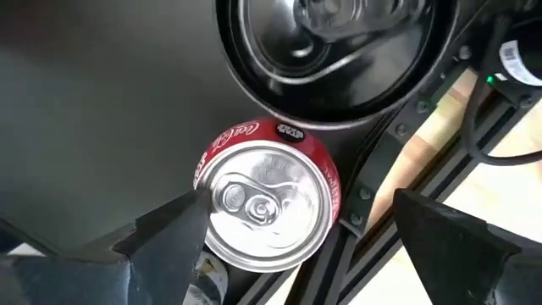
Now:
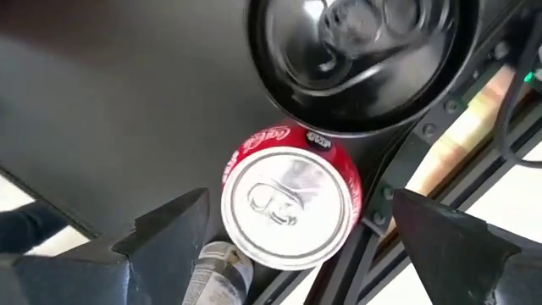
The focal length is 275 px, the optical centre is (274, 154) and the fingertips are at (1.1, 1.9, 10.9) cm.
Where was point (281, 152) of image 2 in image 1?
[252, 146]
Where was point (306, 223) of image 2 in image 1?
[284, 221]
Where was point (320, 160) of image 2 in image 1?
[295, 152]
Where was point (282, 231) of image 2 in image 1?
[259, 232]
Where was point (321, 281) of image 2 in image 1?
[300, 284]
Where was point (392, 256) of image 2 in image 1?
[369, 256]
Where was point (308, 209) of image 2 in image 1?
[286, 206]
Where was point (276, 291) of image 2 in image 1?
[256, 295]
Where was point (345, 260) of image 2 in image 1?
[323, 261]
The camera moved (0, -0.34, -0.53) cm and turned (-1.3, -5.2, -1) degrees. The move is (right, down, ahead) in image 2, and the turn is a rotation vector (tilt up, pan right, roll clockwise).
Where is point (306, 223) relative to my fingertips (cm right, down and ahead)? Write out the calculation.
Same point in image 1: (284, 221)
Lens distortion: small
With the camera's turn undone = (284, 221) rotated by (1.3, 5.2, 1) degrees = (308, 215)
Parallax in y = 215 − 223 = -8 px, too small to triangulate
Estimated depth ≈ 11.4 cm
Right of the camera = (x − centre x) × depth ÷ focal length = (306 − 274) × 11.4 ÷ 275 = 1.3 cm
Down from the camera = (y − centre y) × depth ÷ focal length = (223 − 154) × 11.4 ÷ 275 = 2.9 cm
From the fingertips = (right, down, depth) − fingertips = (1.3, 2.9, 11.4) − (1.1, 1.9, 10.9) = (0.2, 1.0, 0.5) cm
Would closing now pinch that exact spot? maybe
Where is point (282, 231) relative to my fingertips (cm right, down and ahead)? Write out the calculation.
Same point in image 1: (259, 232)
Lens distortion: small
With the camera's turn undone = (259, 232) rotated by (1.3, 5.2, 1) degrees = (283, 225)
Parallax in y = 225 − 231 = -6 px, too small to triangulate
Estimated depth ≈ 11.8 cm
Right of the camera = (x − centre x) × depth ÷ focal length = (282 − 274) × 11.8 ÷ 275 = 0.3 cm
Down from the camera = (y − centre y) × depth ÷ focal length = (231 − 154) × 11.8 ÷ 275 = 3.3 cm
From the fingertips = (right, down, depth) − fingertips = (0.3, 3.3, 11.8) − (1.1, 1.9, 10.9) = (-0.8, 1.4, 0.9) cm
Would closing now pinch that exact spot? maybe
